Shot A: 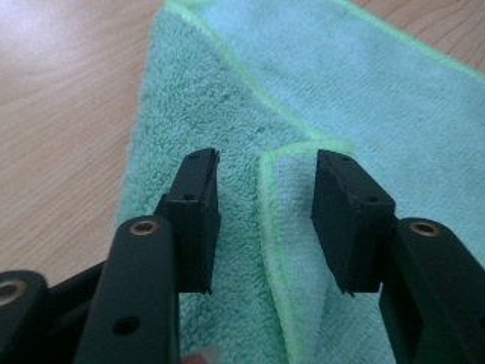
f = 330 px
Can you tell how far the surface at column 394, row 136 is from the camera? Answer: 5.6 inches
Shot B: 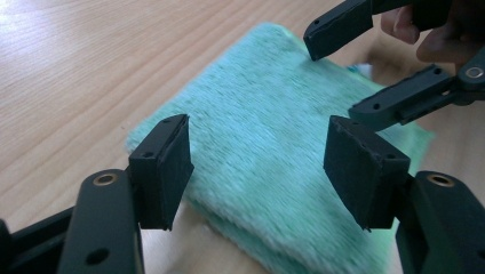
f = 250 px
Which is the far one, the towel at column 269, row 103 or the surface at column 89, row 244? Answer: the towel at column 269, row 103
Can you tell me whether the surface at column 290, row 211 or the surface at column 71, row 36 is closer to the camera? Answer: the surface at column 290, row 211
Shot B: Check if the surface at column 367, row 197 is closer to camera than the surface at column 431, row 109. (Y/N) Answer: Y
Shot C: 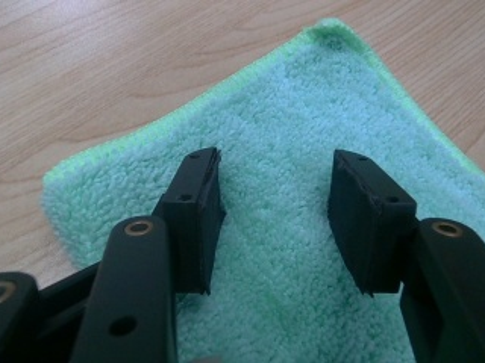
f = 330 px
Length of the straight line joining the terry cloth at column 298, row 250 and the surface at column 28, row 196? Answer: 3.5 inches
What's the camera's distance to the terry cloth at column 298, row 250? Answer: 3.7 inches
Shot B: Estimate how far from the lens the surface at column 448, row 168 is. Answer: 6.2 inches
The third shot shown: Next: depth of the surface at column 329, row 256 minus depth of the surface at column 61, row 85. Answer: -1.2 inches
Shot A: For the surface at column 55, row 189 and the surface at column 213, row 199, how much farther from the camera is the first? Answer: 1.7 inches
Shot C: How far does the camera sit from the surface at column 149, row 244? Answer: 2.6 inches
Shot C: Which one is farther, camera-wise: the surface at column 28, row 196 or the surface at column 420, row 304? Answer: the surface at column 28, row 196
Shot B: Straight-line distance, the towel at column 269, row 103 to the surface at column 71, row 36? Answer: 5.6 inches
